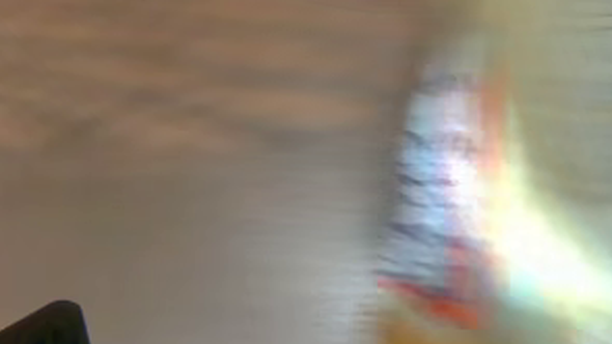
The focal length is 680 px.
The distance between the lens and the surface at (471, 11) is 20 centimetres.
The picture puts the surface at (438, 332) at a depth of 23 centimetres.
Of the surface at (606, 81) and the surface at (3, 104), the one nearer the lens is the surface at (606, 81).
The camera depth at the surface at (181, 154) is 24 centimetres.
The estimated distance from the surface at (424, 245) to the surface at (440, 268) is 1 centimetre.
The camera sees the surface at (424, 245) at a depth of 22 centimetres.
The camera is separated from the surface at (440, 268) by 22 centimetres.
